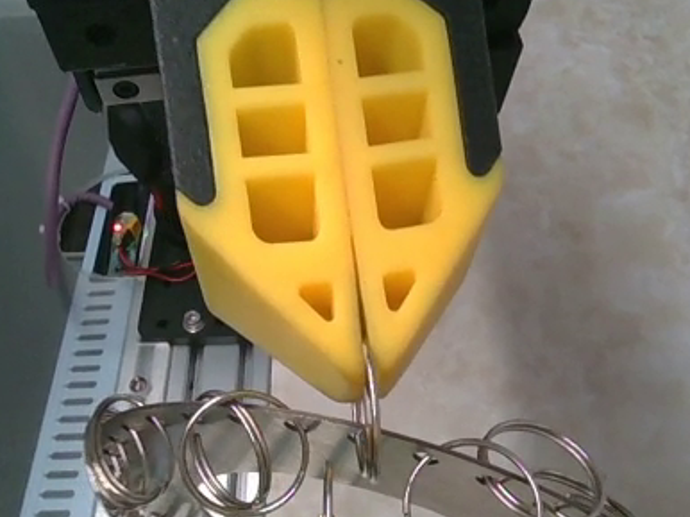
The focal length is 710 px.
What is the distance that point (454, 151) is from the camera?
110 millimetres

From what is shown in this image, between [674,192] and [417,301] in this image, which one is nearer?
[417,301]

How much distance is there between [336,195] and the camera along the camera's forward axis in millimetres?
106

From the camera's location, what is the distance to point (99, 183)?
505 mm

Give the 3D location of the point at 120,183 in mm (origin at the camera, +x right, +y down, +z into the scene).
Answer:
(-161, -54, 505)

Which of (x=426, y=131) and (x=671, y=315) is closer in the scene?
(x=426, y=131)

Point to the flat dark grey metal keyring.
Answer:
(424, 458)

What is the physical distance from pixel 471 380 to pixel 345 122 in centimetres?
30.9

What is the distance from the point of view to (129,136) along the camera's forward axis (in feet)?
1.181

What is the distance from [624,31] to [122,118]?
43.0 cm

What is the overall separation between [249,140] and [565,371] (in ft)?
1.082

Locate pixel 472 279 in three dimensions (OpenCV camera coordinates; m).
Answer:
(0.079, 0.014, 0.440)

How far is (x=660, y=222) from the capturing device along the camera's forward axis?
46.4cm

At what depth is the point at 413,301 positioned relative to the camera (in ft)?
0.346

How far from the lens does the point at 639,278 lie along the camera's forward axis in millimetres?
437

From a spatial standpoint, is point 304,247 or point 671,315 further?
point 671,315

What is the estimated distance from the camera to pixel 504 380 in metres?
0.396

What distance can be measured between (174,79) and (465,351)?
0.326m
